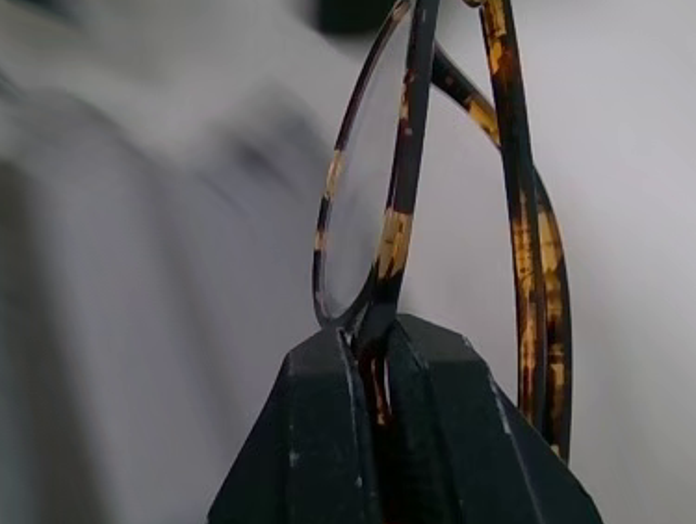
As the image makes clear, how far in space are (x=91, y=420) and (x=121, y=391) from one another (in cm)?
1.3

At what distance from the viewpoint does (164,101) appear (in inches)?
11.35

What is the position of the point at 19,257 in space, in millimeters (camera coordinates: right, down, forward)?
(-111, -2, 243)

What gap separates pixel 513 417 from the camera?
7.0cm

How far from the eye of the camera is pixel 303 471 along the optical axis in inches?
2.49

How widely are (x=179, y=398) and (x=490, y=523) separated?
6.82 inches

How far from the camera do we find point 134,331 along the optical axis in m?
0.231

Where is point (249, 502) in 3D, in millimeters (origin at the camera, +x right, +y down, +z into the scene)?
(-9, 21, 63)

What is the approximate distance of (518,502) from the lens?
0.062m

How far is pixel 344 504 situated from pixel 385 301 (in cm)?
3.2

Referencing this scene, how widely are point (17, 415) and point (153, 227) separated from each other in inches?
3.07

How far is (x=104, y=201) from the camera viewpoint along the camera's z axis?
258 mm

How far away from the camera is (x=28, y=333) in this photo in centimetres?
22.7

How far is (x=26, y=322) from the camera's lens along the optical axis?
0.229 meters
